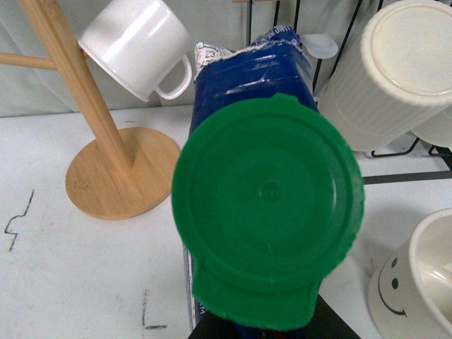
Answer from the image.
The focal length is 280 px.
i need the depth for the small white cup near <138, 42>
(Unit: cm) Use a full sentence.
In this image, the depth of the small white cup near <138, 42> is roughly 20.4cm.
Guess how far the green cap near <268, 205> is from the lens. (Unit: cm) Use a full sentence.
The estimated depth of the green cap near <268, 205> from the camera is 5.7cm.
width of the green cap near <268, 205> (cm)? Use a full sentence.
The green cap near <268, 205> is roughly 3.7cm across.
How far does the small white cup near <138, 42> sit from the green cap near <268, 205> (cm)? Use a full sentence.
The distance separating the green cap near <268, 205> and the small white cup near <138, 42> is roughly 19.2cm.
I'd like the distance from the camera to the wooden mug tree near <121, 173>. (Unit: cm) Use a full sentence.
The wooden mug tree near <121, 173> is at a depth of 30.2cm.
